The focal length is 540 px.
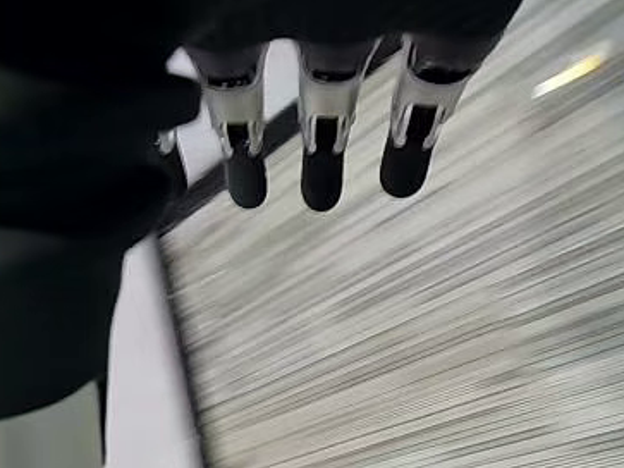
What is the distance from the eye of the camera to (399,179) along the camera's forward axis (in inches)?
6.61

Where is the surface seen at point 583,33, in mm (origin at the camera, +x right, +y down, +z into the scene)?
(310, -223, 702)

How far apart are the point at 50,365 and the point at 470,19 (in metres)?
0.08

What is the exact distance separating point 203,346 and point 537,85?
64.8 cm

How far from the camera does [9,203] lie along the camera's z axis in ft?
0.21

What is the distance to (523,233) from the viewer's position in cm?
69.0

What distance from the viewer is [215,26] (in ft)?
0.27

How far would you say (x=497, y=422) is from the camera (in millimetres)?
659

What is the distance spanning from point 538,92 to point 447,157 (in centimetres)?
12.4

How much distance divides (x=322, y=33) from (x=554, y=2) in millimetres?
740

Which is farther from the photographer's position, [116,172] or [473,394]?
[473,394]

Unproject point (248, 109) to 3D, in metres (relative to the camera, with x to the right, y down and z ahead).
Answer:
(-0.017, -0.031, 0.146)

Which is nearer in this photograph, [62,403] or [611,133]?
[62,403]

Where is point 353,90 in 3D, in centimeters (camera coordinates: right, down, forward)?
(1.0, -3.6, 15.1)

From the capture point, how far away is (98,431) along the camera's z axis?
0.10 meters

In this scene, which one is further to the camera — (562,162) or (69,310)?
(562,162)

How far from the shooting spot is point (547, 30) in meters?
0.73

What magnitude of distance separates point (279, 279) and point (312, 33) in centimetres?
81.4

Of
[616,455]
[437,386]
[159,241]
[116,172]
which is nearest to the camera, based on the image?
[116,172]

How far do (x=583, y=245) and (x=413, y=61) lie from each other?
0.59 meters

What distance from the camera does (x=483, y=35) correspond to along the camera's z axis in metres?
0.10

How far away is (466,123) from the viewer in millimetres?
762

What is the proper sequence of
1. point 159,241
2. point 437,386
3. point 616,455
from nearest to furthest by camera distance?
point 616,455, point 437,386, point 159,241
